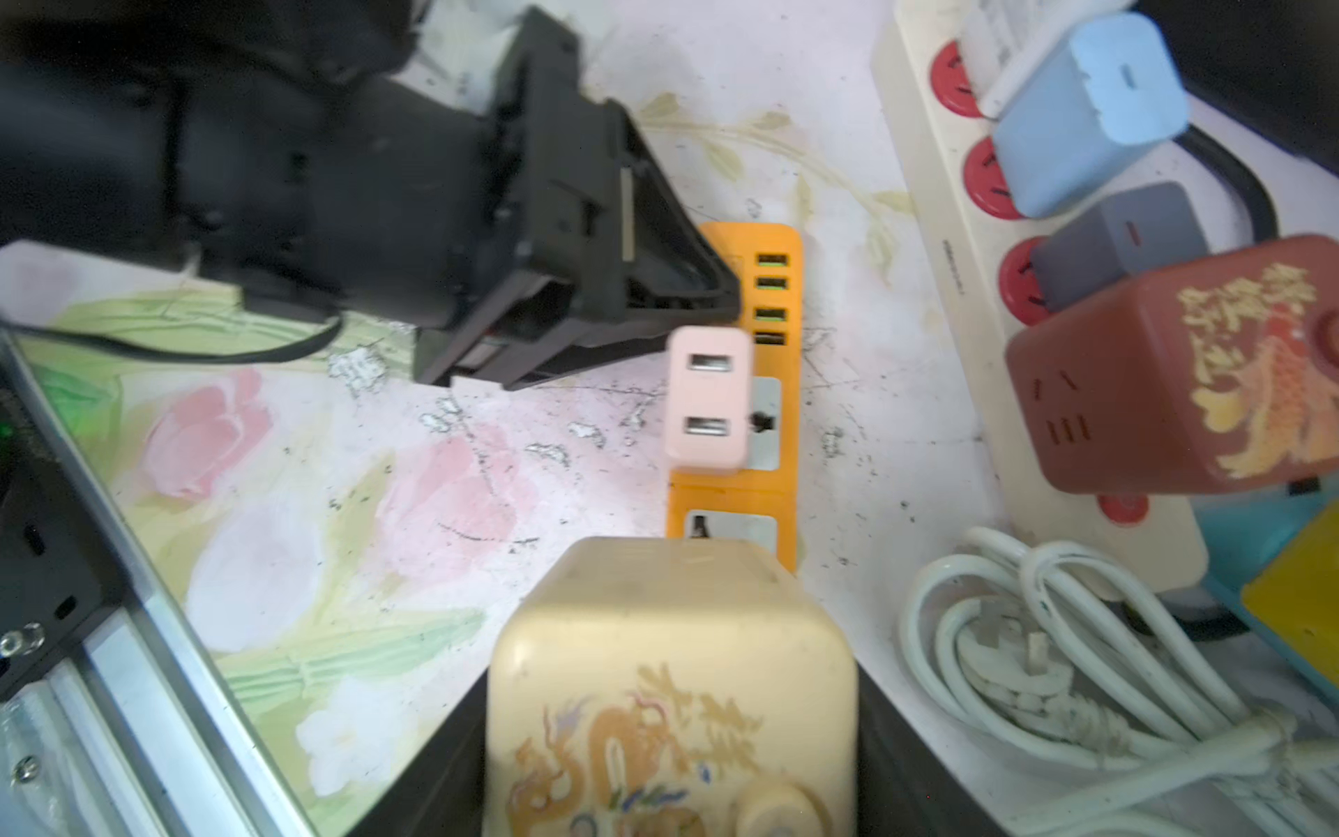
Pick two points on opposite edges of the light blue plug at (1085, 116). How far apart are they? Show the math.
Actual size ≈ 4.4 cm
Edges: (1047, 59), (1122, 170)
Apparent size = sqrt((1122 - 1047)^2 + (170 - 59)^2) = 134 px
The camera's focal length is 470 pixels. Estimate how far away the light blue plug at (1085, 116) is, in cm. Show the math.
Depth = focal length * actual size / apparent size = 470 * 4.4 / 134 = 15.4 cm
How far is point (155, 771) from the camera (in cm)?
20.4
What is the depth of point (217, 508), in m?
0.223
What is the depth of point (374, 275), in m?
0.110
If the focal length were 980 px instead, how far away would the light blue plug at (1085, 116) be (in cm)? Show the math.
Depth = focal length * actual size / apparent size = 980 * 4.4 / 134 = 32.2 cm
